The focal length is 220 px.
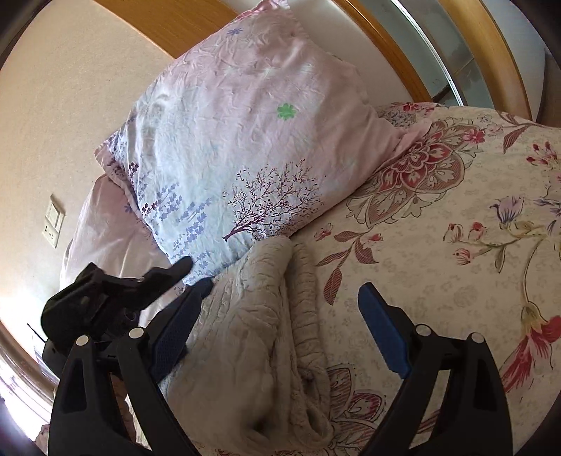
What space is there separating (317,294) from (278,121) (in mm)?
194

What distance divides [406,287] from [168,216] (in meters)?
0.319

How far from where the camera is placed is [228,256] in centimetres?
29.1

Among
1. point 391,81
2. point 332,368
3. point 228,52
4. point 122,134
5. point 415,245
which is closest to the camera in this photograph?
point 332,368

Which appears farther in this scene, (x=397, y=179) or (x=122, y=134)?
(x=122, y=134)

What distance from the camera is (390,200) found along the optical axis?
0.668 ft

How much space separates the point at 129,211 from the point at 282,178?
30.5 centimetres

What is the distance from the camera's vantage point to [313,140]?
0.229m

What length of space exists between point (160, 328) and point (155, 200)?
11.66 inches

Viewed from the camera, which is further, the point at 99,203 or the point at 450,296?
the point at 99,203

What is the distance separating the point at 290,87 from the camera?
8.94 inches

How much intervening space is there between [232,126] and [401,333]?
0.264 m

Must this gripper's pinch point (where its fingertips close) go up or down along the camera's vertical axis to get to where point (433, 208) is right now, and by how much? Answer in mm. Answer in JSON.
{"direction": "up", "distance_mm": 54}

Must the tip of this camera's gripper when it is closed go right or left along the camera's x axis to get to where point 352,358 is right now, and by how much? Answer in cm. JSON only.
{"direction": "right", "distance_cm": 4.7}

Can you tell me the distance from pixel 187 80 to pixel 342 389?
0.404 m

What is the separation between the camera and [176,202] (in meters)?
0.294

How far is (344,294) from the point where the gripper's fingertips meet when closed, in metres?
0.065

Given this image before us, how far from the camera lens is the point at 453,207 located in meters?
0.135

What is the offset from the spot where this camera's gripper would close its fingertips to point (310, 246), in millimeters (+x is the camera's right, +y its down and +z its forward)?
(35, -15, 125)

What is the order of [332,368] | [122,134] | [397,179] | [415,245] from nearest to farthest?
[332,368], [415,245], [397,179], [122,134]

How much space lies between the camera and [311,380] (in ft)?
0.381

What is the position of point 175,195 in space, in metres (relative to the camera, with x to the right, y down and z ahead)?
(-0.155, -0.048, 0.292)

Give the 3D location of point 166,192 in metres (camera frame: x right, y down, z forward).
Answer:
(-0.176, -0.054, 0.299)

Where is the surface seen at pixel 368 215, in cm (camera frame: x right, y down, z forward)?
(9.3, -1.3, 21.5)

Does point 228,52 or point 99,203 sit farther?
point 99,203

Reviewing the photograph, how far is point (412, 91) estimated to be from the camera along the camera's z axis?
36.9 cm

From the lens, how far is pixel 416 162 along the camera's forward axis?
198 millimetres
